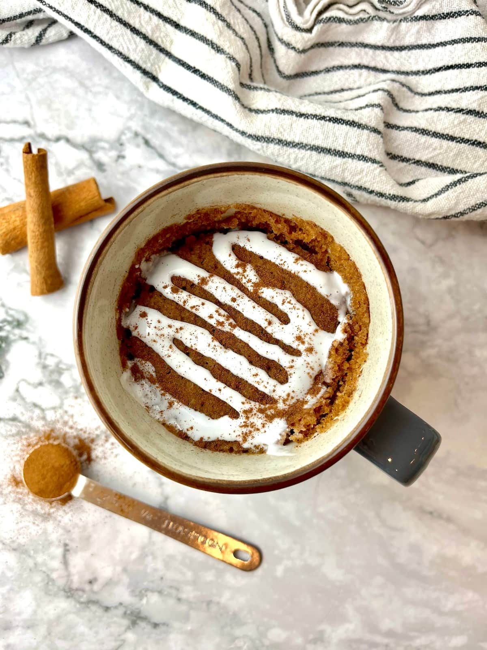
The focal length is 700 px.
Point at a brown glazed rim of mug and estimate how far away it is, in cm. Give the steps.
Pixel: (372, 407)
Endpoints: (182, 173), (297, 482)
Span in the image = √((297 - 182)² + (482 - 173)²) = 330 px
True span ≈ 10.2 cm
Depth = focal length · true span / span in the image = 700 · 10.2 / 330 = 21.6 cm
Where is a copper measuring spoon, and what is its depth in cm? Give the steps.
Pixel: (147, 515)
Endpoints: (24, 462), (258, 564)
Span in the image = √((258 - 24)² + (564 - 462)²) = 255 px
True span ≈ 9.4 cm
Depth = focal length · true span / span in the image = 700 · 9.4 / 255 = 25.8 cm
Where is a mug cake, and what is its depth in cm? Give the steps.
Pixel: (243, 329)
Endpoints: (119, 295), (362, 364)
Span in the image = √((362 - 119)² + (364 - 295)²) = 253 px
True span ≈ 8.9 cm
Depth = focal length · true span / span in the image = 700 · 8.9 / 253 = 24.6 cm
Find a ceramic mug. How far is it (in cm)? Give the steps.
Pixel: (375, 378)
Endpoints: (108, 227), (422, 466)
Span in the image = √((422 - 108)² + (466 - 227)²) = 395 px
True span ≈ 12.6 cm
Depth = focal length · true span / span in the image = 700 · 12.6 / 395 = 22.3 cm
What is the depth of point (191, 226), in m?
0.25
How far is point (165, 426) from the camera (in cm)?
24.7
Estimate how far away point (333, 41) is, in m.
0.25
